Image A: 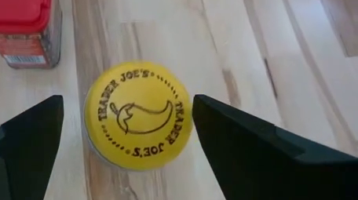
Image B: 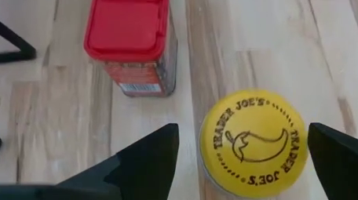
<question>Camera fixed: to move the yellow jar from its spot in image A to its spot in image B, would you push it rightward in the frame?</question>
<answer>yes</answer>
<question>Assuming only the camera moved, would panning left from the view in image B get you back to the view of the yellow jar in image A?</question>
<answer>no</answer>
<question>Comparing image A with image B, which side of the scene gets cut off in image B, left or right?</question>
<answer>right</answer>
